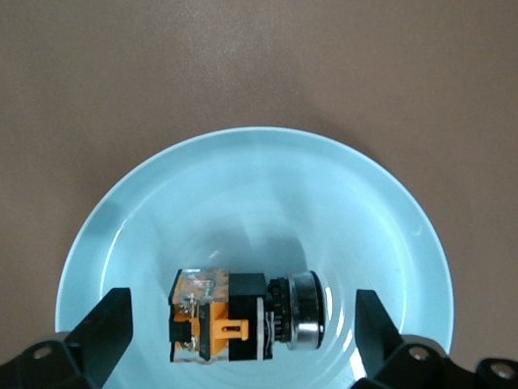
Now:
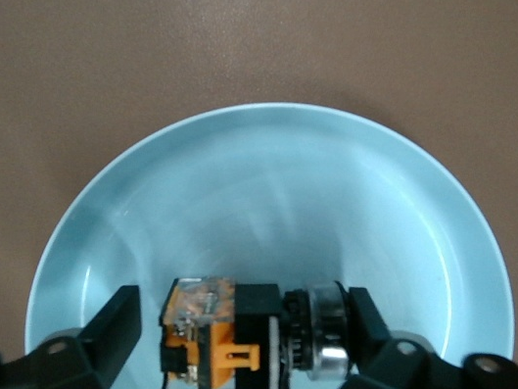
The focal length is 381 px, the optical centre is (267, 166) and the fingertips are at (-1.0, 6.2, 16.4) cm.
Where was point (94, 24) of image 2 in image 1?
[112, 60]
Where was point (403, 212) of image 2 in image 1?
[366, 215]
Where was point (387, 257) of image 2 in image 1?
[352, 251]
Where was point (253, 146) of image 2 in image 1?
[243, 161]
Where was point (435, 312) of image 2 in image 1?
[393, 296]
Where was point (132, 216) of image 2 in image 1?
[143, 217]
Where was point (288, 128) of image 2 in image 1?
[272, 147]
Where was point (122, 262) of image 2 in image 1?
[135, 254]
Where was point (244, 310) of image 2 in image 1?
[236, 293]
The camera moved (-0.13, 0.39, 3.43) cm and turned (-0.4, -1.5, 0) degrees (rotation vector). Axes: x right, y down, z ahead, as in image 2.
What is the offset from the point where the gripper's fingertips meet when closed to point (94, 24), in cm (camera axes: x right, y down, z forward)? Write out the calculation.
Match in image 1: (112, 60)
Lens distortion: small
With the camera's turn undone = (112, 60) rotated by (0.4, 1.5, 0) degrees = (123, 58)
Parallax in y = 58 − 24 = 34 px
Pixels from centre = 58 − 166 = -108 px
Depth = (focal length × move down − pixels from centre × move ahead) ÷ parallax = (381 × 0.39 − (-108) × 3.43) ÷ 34 = (148.59 − (-370.44)) ÷ 34 = 519.03 ÷ 34 = 15.3 cm
Right of the camera = (x − centre x) × depth ÷ focal length = (94 − 267) × 15.3 ÷ 381 = -6.9 cm
Down from the camera = (y − centre y) × depth ÷ focal length = (24 − 166) × 15.3 ÷ 381 = -5.7 cm
From the fingertips = (right, down, depth) − fingertips = (-6.9, -5.7, 15.3) − (-1.0, 6.2, 16.4) = (-5.9, -11.9, -1.1) cm
Is that point where the fingertips would close? no
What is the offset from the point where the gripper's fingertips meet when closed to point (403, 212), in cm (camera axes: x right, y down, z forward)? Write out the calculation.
Match in image 1: (366, 215)
Lens distortion: small
With the camera's turn undone = (366, 215) rotated by (0.4, 1.5, 0) degrees = (377, 213)
Parallax in x = 377 − 403 = -26 px
Pixels from centre = 377 − 267 = 110 px
Depth = (focal length × move right − pixels from centre × move ahead) ÷ parallax = (381 × (-0.13) − 110 × 3.43) ÷ (-26) = (-49.53 − 377.3) ÷ (-26) = -426.83 ÷ (-26) = 16.4 cm
Right of the camera = (x − centre x) × depth ÷ focal length = (403 − 267) × 16.4 ÷ 381 = 5.9 cm
Down from the camera = (y − centre y) × depth ÷ focal length = (212 − 166) × 16.4 ÷ 381 = 2.0 cm
From the fingertips = (right, down, depth) − fingertips = (5.9, 2.0, 16.4) − (-1.0, 6.2, 16.4) = (6.9, -4.2, 0.0) cm
Is that point where the fingertips would close? no
